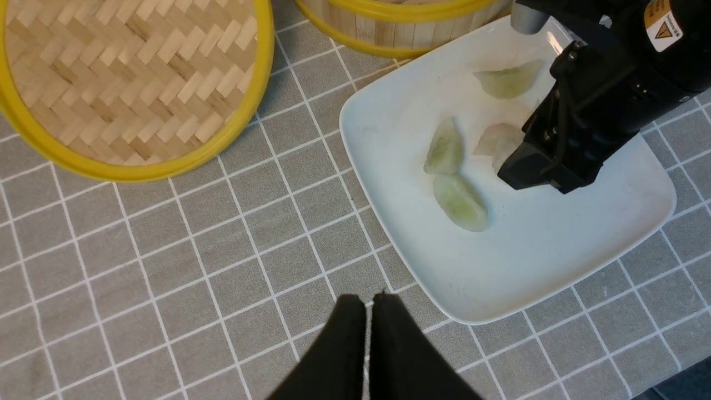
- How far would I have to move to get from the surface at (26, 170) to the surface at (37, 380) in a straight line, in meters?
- 0.185 meters.
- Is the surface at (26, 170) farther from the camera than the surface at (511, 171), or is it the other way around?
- The surface at (26, 170).
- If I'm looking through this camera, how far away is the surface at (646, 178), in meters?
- 0.440 meters.
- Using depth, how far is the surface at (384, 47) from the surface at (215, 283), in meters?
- 0.262 meters.
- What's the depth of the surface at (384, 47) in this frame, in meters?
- 0.466 meters.
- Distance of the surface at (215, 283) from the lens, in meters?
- 0.433 meters.
